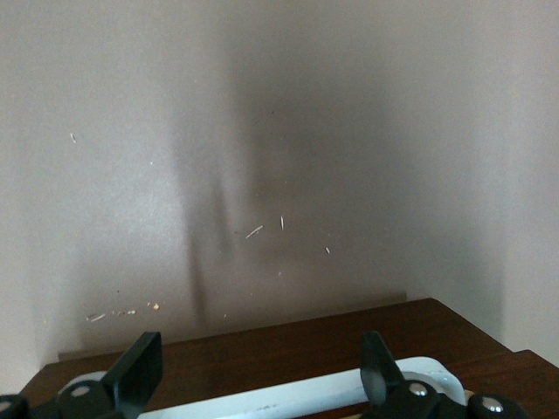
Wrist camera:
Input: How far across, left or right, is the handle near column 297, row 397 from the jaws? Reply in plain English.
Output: Close to 0.017m to the right.
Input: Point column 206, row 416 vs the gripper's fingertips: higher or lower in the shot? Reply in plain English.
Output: In the shot, point column 206, row 416 appears lower than the gripper's fingertips.
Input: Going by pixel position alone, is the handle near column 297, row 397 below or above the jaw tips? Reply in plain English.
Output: The handle near column 297, row 397 appears below the jaw tips in the shot.
